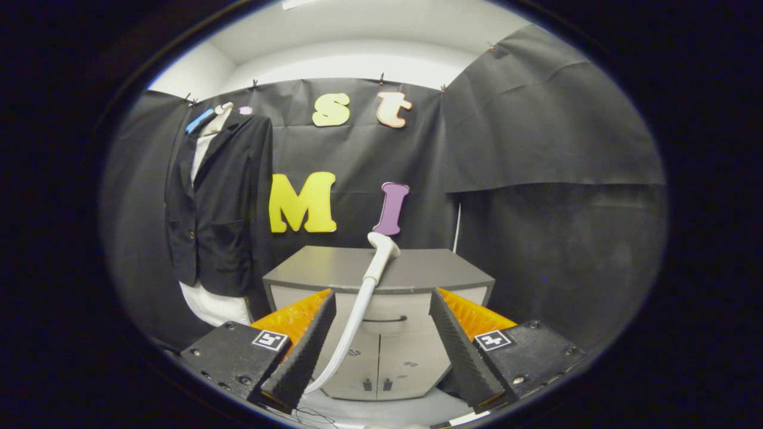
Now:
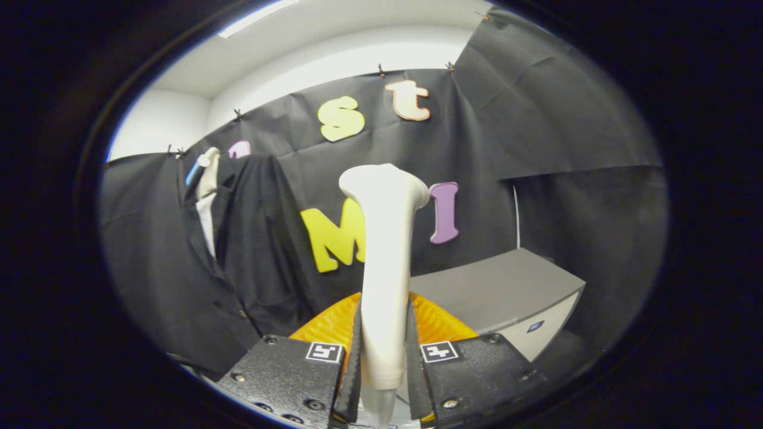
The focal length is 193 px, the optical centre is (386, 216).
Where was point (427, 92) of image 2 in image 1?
[410, 105]
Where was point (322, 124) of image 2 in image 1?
[315, 110]
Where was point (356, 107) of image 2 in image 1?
[347, 104]
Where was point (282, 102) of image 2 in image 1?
[292, 84]
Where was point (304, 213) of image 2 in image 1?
[274, 176]
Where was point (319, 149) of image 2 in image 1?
[305, 129]
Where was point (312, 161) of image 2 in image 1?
[295, 137]
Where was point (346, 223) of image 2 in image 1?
[304, 194]
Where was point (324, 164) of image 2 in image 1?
[304, 142]
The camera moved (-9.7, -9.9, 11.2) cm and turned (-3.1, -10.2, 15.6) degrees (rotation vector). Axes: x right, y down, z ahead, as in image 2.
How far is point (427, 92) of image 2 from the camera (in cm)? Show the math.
In image 1: (410, 105)
Lens distortion: too large to triangulate
Depth ≈ 67.6 cm
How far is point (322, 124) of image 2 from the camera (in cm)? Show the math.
In image 1: (315, 110)
Lens distortion: too large to triangulate
Depth ≈ 71.2 cm
